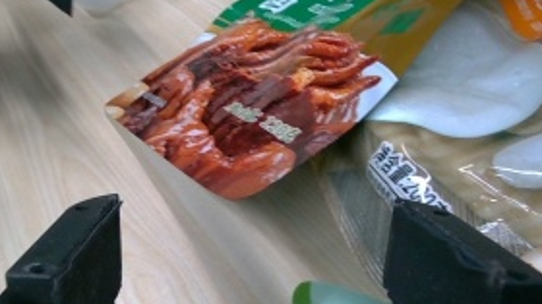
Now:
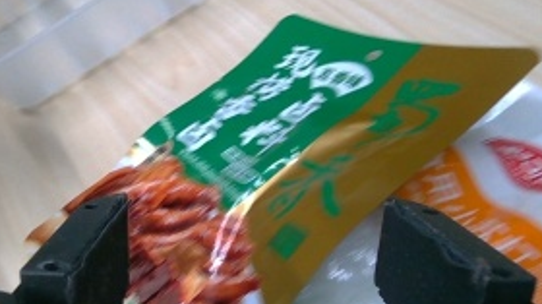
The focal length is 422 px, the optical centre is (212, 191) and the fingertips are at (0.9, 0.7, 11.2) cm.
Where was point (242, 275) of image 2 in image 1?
[354, 63]
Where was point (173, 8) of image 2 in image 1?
out of view
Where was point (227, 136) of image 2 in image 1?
out of view
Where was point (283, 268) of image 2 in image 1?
[399, 39]
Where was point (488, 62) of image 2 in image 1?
out of view
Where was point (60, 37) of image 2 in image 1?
out of view
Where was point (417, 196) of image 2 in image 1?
[522, 3]
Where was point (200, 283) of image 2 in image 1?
[310, 75]
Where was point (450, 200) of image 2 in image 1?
out of view
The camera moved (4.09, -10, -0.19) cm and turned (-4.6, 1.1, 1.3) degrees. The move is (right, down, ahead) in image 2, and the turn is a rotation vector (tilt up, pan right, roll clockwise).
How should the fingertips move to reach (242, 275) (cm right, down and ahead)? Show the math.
In image 1: (354, 63)
Lens distortion: small
Corrected for the turn = (354, 63) rotated by (4.6, -1.1, -1.3) degrees = (346, 23)
Disparity in y = 23 - 275 = -252 px
Pixels from centre = 23 - 191 = -168 px
Depth = (focal length · move down - pixels from centre · move ahead) / disparity = (422 · (-10) - (-168) · (-0.19)) / (-252) = (-4220 - 31.92) / (-252) = -4251.92 / (-252) = 16.9 cm
Right of the camera = (x - centre x) · depth / focal length = (242 - 212) · 16.9 / 422 = 1.2 cm
Down from the camera = (y - centre y) · depth / focal length = (275 - 191) · 16.9 / 422 = 3.4 cm
From the fingertips = (right, down, depth) - fingertips = (1.2, 3.4, 16.9) - (0.9, 0.7, 11.2) = (0.3, 2.7, 5.7) cm
Between the fingers? no
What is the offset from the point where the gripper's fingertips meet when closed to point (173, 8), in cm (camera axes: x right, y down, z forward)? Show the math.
In image 1: out of view, so can't triangulate
Estimated depth ≈ 31.2 cm
Right of the camera = (x - centre x) · depth / focal length = (173 - 212) · 31.2 / 422 = -2.9 cm
Down from the camera = (y - centre y) · depth / focal length = (8 - 191) · 31.2 / 422 = -13.5 cm
From the fingertips = (right, down, depth) - fingertips = (-2.9, -13.5, 31.2) - (0.9, 0.7, 11.2) = (-3.8, -14.2, 20.0) cm
Between the fingers? no
